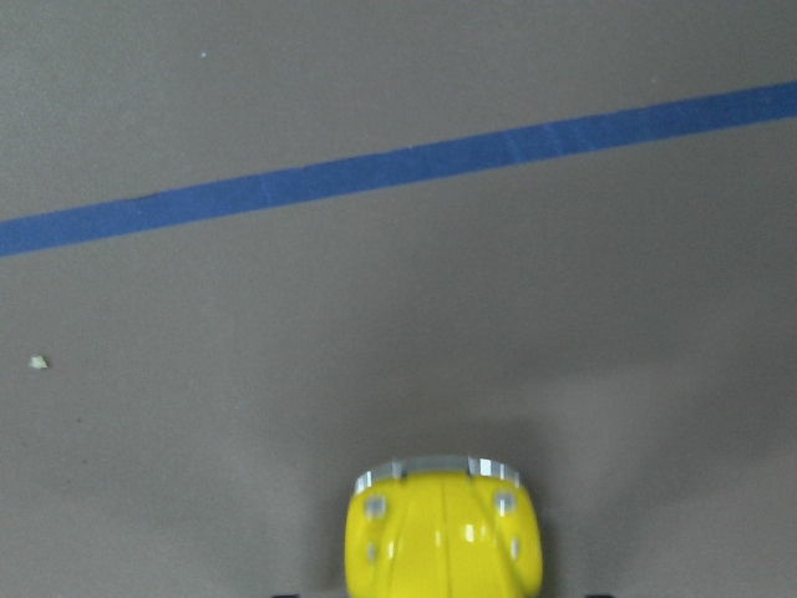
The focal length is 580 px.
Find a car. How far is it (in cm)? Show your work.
Pixel: (445, 530)
Edge pixels: (345, 526), (538, 526)
Apparent size = 538 - 345 = 193 px
Real size ~ 4.8 cm
Depth = focal length * real size / apparent size = 580 * 4.8 / 193 = 14.4 cm
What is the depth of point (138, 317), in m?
0.168
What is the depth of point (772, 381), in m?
0.165
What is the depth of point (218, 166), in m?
0.170
